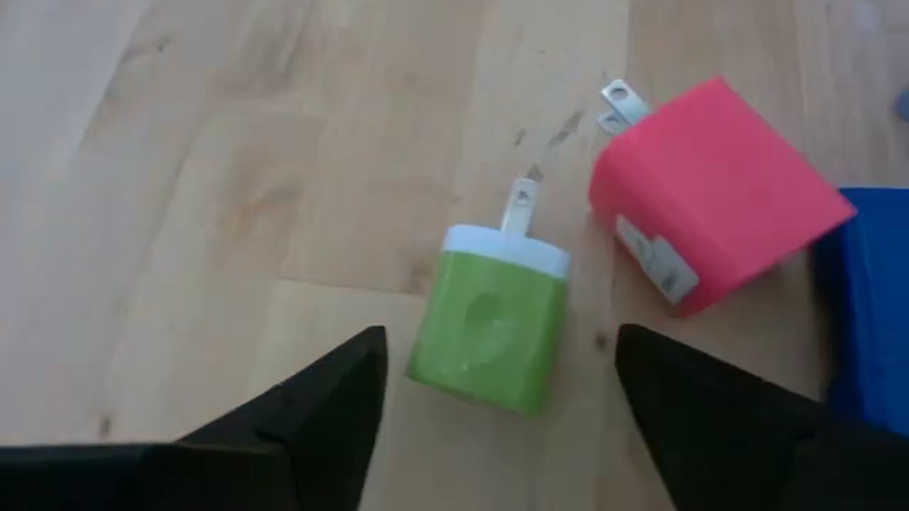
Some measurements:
Prompt: Suppose a sheet of paper hides the photo's left half. Would most of the red charger at 712,199 be hidden?
Response: no

Prompt: If a wiper moved rightward across the whole photo, which would it pass later, the green charger at 487,338 or the red charger at 712,199?
Response: the red charger

Prompt: Which of the red charger at 712,199 or the green charger at 487,338 has the larger y coordinate if y increases downward in the image?
Response: the green charger

